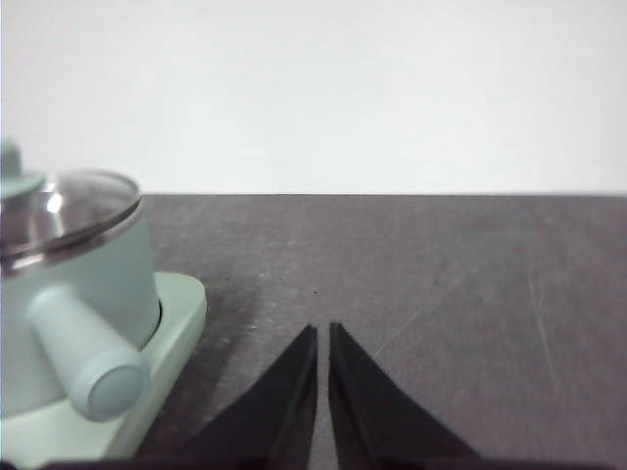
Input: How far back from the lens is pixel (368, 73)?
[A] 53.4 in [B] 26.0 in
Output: B
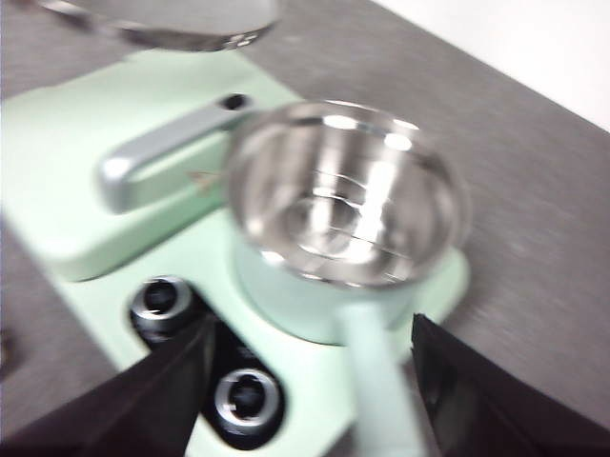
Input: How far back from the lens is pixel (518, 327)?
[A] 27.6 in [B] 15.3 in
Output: B
